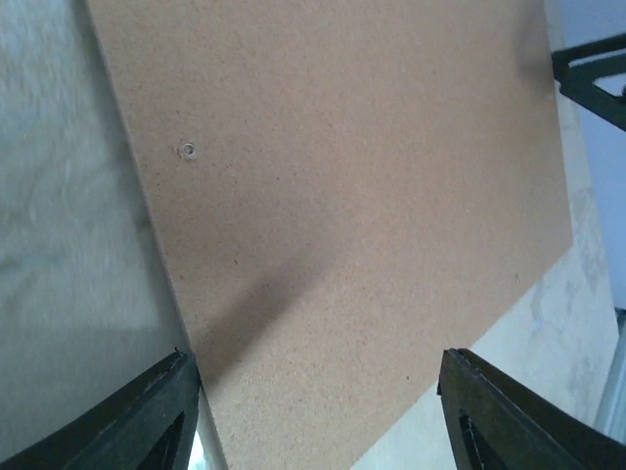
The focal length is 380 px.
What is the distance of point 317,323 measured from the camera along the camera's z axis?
0.408ft

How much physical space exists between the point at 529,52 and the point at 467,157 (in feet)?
0.39

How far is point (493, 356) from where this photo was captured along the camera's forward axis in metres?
0.21

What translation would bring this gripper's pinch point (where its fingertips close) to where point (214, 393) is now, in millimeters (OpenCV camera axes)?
(-28, 8, 7)

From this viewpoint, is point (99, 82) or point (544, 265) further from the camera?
point (544, 265)

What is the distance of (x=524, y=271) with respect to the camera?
9.45 inches

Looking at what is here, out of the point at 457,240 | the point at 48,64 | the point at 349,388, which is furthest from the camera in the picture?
the point at 457,240

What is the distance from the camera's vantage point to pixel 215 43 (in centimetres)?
10.4

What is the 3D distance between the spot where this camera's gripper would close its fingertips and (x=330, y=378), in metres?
0.04

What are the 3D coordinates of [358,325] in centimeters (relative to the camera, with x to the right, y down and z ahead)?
(1.6, 3.2, 13.7)

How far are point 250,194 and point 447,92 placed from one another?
120 mm

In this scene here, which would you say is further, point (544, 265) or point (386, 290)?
point (544, 265)

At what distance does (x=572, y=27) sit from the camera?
1.129 feet

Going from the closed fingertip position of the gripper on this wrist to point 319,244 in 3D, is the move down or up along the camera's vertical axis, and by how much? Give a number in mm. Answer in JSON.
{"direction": "up", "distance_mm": 31}

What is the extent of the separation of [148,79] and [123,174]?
0.02 m

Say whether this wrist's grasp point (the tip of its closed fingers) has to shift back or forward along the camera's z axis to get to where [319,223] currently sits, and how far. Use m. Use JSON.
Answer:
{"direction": "forward", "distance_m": 0.030}

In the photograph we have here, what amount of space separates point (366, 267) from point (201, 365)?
0.218 feet

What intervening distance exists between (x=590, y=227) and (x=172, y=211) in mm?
387

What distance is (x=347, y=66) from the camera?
0.445 ft

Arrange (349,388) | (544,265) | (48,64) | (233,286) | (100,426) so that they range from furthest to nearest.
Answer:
(544,265), (349,388), (233,286), (48,64), (100,426)

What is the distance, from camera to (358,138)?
13.8cm

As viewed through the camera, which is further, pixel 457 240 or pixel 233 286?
pixel 457 240

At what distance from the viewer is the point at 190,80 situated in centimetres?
9.9

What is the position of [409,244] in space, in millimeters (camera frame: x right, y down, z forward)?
(39, 3, 157)

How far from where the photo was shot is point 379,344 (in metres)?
0.14

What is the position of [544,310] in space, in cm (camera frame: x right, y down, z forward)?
(16.4, 5.3, 27.0)

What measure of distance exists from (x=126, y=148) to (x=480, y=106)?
178mm
